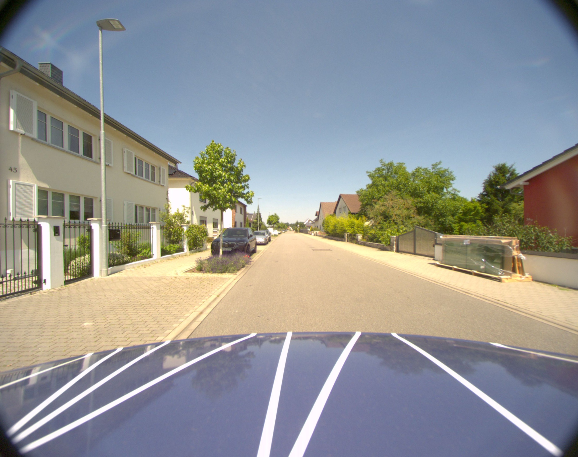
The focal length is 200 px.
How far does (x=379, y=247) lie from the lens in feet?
47.5

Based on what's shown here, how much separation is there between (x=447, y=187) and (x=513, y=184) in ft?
50.2

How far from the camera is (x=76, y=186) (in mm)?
8574

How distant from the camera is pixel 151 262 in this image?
9.08m

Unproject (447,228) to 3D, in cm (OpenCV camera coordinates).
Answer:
(2217, -35, 2863)

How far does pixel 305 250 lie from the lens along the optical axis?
15390 millimetres

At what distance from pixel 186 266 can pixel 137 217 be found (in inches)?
237

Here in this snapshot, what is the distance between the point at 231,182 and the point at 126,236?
563 centimetres

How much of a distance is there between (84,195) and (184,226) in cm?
439

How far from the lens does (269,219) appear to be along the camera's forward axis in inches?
1795

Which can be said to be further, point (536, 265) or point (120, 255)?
point (120, 255)

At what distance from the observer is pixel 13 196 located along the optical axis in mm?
6503

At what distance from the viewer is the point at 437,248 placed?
8.89 m

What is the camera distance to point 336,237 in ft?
87.7

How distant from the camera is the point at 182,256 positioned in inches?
464

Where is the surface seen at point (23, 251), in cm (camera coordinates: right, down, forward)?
(-894, 71, 682)

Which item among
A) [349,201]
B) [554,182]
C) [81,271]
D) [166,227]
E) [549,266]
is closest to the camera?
[549,266]

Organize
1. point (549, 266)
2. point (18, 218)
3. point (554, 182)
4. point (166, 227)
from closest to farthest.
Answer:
point (549, 266) → point (18, 218) → point (554, 182) → point (166, 227)

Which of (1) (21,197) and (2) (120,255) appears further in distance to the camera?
(2) (120,255)

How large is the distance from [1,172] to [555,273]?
15.9 metres

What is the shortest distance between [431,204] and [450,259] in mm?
16818

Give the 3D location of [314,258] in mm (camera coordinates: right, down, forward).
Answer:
(1355, 1546, 11115)

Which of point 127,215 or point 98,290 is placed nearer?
point 98,290
